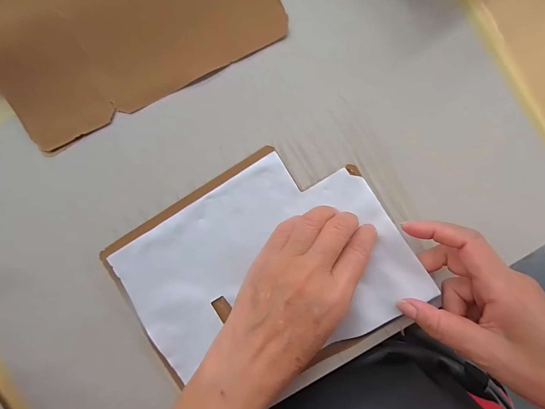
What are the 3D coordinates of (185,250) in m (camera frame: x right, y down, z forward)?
(-0.080, 0.043, 0.255)

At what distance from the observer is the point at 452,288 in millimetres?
229

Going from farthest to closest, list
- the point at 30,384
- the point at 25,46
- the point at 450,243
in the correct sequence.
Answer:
the point at 30,384 → the point at 25,46 → the point at 450,243

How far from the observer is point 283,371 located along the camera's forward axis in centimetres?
18.1

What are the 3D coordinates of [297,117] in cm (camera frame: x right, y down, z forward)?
(2.3, -8.0, 25.5)

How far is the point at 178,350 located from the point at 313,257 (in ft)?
0.54

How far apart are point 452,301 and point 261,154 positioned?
7.99 inches

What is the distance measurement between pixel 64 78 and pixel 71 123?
38 mm

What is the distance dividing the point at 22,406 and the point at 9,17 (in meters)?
0.35

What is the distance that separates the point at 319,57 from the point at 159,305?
0.876ft

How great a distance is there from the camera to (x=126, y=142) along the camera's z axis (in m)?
0.27

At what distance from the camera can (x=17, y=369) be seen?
0.27 metres

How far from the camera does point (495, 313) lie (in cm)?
18.3

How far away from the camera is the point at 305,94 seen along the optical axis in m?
0.25

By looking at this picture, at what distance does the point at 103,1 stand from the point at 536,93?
0.40 metres

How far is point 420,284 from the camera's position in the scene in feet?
0.75

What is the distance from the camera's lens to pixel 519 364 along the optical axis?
6.79 inches

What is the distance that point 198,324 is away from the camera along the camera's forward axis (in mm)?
253

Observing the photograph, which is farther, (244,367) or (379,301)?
(379,301)

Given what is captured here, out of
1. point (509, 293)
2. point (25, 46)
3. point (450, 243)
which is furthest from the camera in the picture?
point (25, 46)

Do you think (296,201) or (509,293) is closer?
(509,293)

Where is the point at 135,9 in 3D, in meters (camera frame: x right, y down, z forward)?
(-0.126, -0.180, 0.254)
